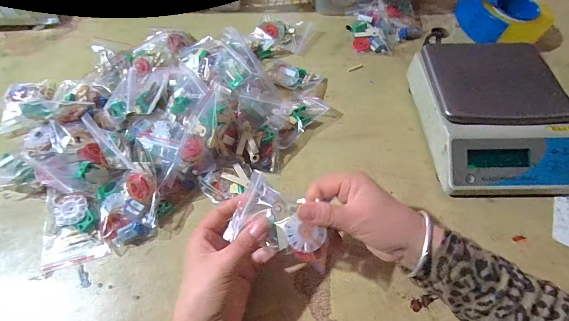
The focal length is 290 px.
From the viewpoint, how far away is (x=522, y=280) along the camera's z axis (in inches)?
10.37

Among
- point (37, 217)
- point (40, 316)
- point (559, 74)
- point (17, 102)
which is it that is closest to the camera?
point (40, 316)

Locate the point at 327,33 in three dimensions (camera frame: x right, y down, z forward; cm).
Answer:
(8.8, -25.8, 58.6)

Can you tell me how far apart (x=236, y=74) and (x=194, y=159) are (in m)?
0.154

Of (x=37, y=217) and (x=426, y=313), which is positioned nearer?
(x=426, y=313)

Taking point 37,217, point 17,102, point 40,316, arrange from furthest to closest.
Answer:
point 17,102, point 37,217, point 40,316

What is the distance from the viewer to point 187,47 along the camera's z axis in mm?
527

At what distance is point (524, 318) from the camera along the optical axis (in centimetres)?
25.2

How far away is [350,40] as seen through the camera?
0.573 meters

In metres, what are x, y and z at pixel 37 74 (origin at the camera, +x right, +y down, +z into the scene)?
(-0.484, -0.168, 0.564)

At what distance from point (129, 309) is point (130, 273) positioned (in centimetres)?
4.0

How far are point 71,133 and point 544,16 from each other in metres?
0.841

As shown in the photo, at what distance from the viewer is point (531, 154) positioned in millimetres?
387

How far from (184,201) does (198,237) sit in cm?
10.7

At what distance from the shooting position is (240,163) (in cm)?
40.9

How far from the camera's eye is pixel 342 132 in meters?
0.471

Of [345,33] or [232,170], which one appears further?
[345,33]

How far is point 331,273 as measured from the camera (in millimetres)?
353

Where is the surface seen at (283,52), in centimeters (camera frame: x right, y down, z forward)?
(-0.1, -20.8, 55.2)

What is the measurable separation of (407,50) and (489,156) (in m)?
0.284

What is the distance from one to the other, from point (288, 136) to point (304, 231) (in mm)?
199

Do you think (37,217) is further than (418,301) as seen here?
Yes

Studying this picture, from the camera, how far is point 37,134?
425mm
